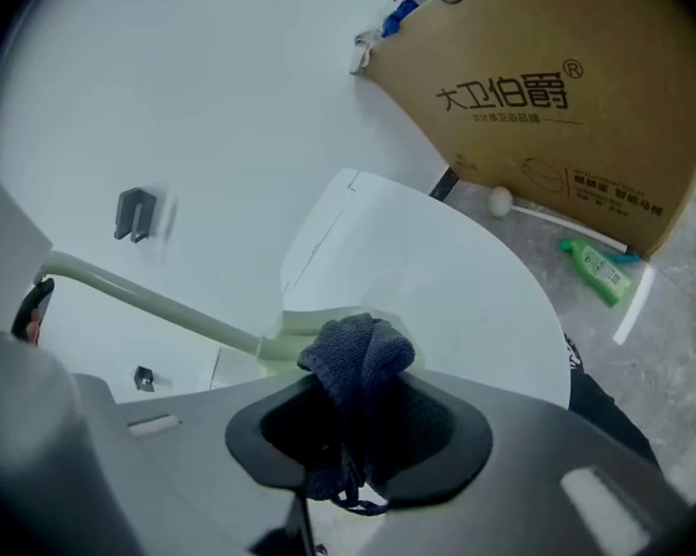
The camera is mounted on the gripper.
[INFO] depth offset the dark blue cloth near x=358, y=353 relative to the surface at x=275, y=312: -80 cm
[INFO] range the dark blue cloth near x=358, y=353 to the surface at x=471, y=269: 13 cm
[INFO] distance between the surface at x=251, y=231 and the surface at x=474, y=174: 91 cm
